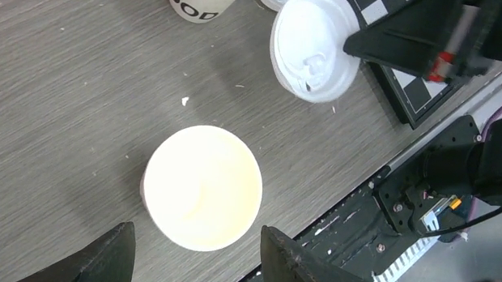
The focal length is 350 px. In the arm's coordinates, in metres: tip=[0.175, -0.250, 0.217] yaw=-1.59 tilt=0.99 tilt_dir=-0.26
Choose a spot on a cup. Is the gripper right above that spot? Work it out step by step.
Cup: at (213, 166)
Spot straight below the gripper: (152, 224)
Gap right in the picture ≈ 0.055 m
Gap up in the picture ≈ 0.045 m
Picture right, in the arm's axes = (cos(yaw), sin(yaw)) = (cos(-1.59), sin(-1.59)) = (-0.019, -1.000)
Picture up, in the arm's axes = (-sin(yaw), cos(yaw)) = (1.000, -0.019)
Move = gap right * picture right + gap up * picture up = 0.055 * (-0.019, -1.000) + 0.045 * (1.000, -0.019) = (0.044, -0.056) m
Target = tip + move = (0.175, -0.250) + (0.044, -0.056) = (0.219, -0.306) m
Length of the move = sqrt(0.044^2 + (-0.056)^2) = 0.071 m
Lined up (within 0.02 m)? 0.071 >= 0.02, so no
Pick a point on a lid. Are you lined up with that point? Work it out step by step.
Lid: at (315, 22)
Spot straight below the gripper: (152, 224)
Gap right in the picture ≈ 0.140 m
Gap up in the picture ≈ 0.171 m
Picture right, in the arm's axes = (cos(yaw), sin(yaw)) = (cos(-1.59), sin(-1.59)) = (-0.019, -1.000)
Picture up, in the arm's axes = (-sin(yaw), cos(yaw)) = (1.000, -0.019)
Move = gap right * picture right + gap up * picture up = 0.140 * (-0.019, -1.000) + 0.171 * (1.000, -0.019) = (0.168, -0.143) m
Target = tip + move = (0.175, -0.250) + (0.168, -0.143) = (0.343, -0.393) m
Length of the move = sqrt(0.168^2 + (-0.143)^2) = 0.221 m
Lined up (within 0.02 m)? 0.221 >= 0.02, so no
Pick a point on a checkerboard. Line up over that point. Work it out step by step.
Checkerboard: at (415, 95)
Spot straight below the gripper: (152, 224)
Gap right in the picture ≈ 0.346 m
Gap up in the picture ≈ 0.155 m
Picture right, in the arm's axes = (cos(yaw), sin(yaw)) = (cos(-1.59), sin(-1.59)) = (-0.019, -1.000)
Picture up, in the arm's axes = (-sin(yaw), cos(yaw)) = (1.000, -0.019)
Move = gap right * picture right + gap up * picture up = 0.346 * (-0.019, -1.000) + 0.155 * (1.000, -0.019) = (0.148, -0.349) m
Target = tip + move = (0.175, -0.250) + (0.148, -0.349) = (0.323, -0.599) m
Length of the move = sqrt(0.148^2 + (-0.349)^2) = 0.379 m
Already lined up (within 0.02 m)? 0.379 >= 0.02, so no
